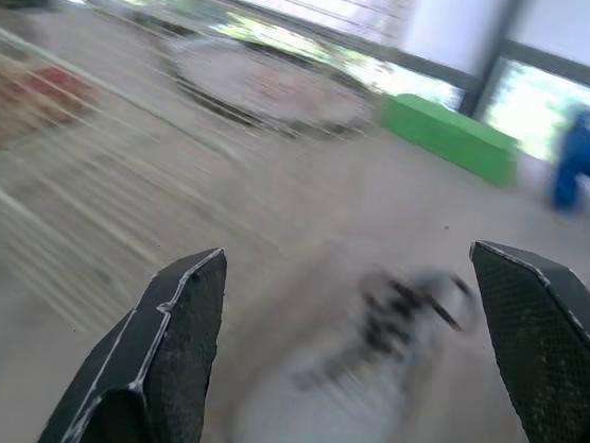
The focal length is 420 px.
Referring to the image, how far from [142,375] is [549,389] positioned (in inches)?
2.59

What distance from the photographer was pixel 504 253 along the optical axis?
0.087 metres

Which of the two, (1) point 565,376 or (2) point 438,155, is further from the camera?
(2) point 438,155

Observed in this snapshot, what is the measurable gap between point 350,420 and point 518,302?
162 millimetres

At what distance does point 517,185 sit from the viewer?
49.8 centimetres

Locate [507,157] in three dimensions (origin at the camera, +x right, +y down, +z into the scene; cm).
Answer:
(25.5, -7.6, 48.2)

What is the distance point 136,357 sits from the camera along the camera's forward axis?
0.205 feet

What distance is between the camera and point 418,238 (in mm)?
376

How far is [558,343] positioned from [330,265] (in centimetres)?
26.1

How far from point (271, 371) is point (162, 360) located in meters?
0.183

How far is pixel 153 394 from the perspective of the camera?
0.062 meters

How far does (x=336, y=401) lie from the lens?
222mm

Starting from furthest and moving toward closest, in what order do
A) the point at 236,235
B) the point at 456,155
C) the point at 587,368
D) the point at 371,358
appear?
the point at 456,155 → the point at 236,235 → the point at 371,358 → the point at 587,368

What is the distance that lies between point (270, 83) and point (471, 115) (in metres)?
0.418

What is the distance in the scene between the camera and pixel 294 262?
322 mm

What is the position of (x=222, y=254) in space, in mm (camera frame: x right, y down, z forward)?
(-17, 8, 99)

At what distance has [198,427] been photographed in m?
0.076

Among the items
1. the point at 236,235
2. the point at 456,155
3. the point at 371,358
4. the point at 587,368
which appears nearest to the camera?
the point at 587,368

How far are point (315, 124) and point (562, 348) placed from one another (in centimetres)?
45.9

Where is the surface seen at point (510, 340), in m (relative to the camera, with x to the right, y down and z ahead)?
(0.044, 0.024, 0.082)

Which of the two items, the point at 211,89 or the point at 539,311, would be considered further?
the point at 211,89

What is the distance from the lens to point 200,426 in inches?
3.03
